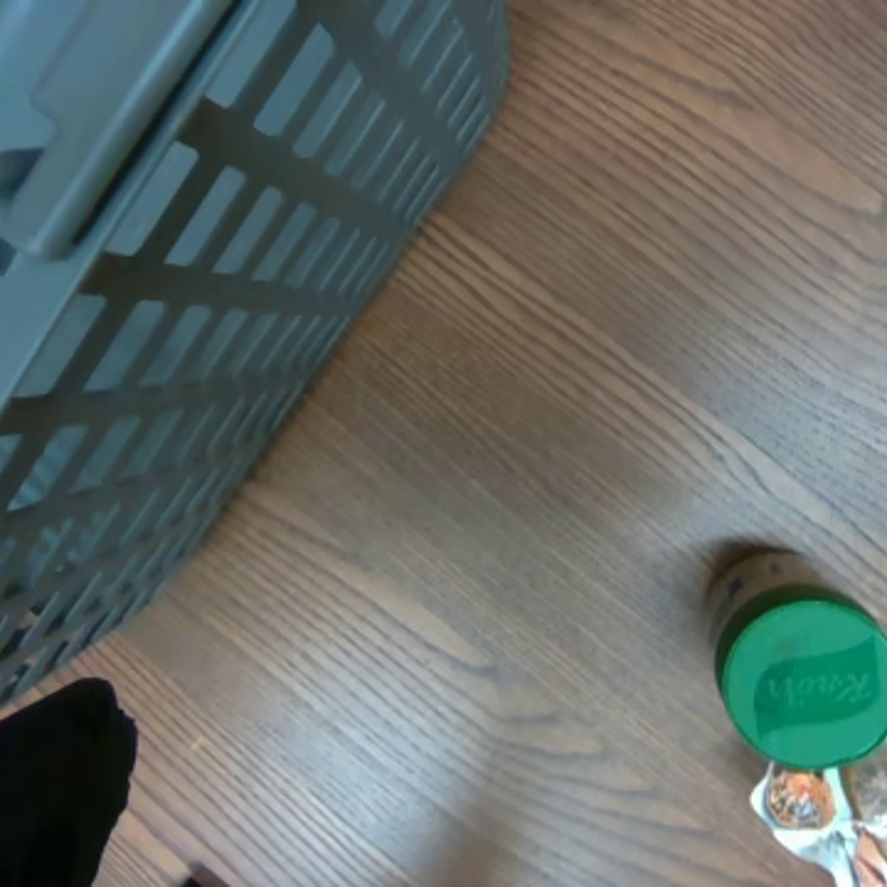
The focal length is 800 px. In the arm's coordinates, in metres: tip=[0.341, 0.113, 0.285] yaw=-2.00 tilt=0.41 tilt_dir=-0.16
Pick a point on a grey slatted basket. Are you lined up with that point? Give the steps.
Grey slatted basket: pixel (82, 200)
Where the gripper would land: (589, 477)
Gap right in the image ≈ -0.080 m
Gap up in the image ≈ 0.073 m
Image right, in the arm's axes = (cos(yaw), sin(yaw)) = (cos(-2.00), sin(-2.00)) = (-0.416, -0.909)
Image up, in the arm's axes = (-sin(yaw), cos(yaw)) = (0.909, -0.416)
Move = gap right × image right + gap up × image up = -0.080 × (-0.416, -0.909) + 0.073 × (0.909, -0.416) = (0.100, 0.042) m
Target = tip + move = (0.341, 0.113) + (0.100, 0.042) = (0.441, 0.155) m
Length of the move = √(0.100² + 0.042²) = 0.108 m
Lined up (within 0.02 m)? 0.108 ≥ 0.02, so no
